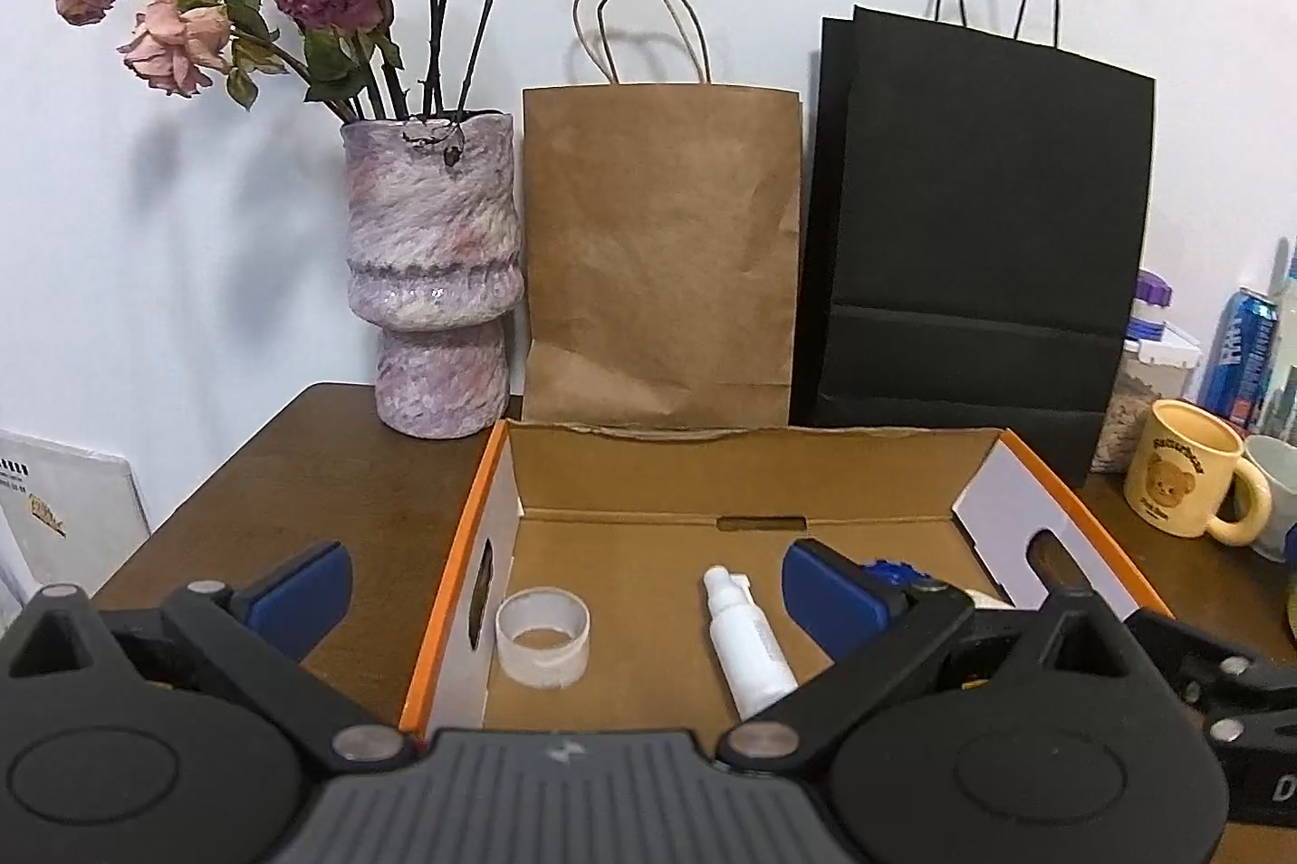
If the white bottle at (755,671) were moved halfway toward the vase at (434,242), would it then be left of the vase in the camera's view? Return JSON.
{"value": "no"}
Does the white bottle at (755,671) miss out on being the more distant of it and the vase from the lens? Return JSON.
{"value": "yes"}
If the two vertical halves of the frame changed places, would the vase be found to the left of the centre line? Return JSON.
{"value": "no"}
